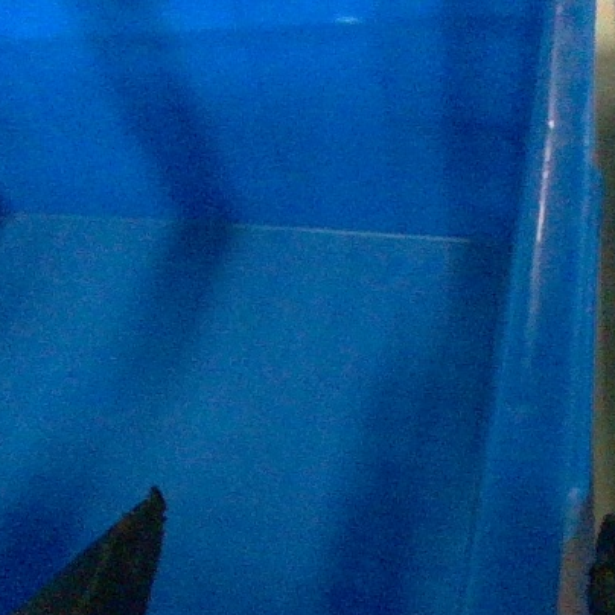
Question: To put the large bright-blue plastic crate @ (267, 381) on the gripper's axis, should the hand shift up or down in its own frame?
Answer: down

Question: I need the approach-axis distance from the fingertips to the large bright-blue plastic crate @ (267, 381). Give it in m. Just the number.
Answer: 0.193

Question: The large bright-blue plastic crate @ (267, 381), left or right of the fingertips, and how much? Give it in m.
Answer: left by 0.033

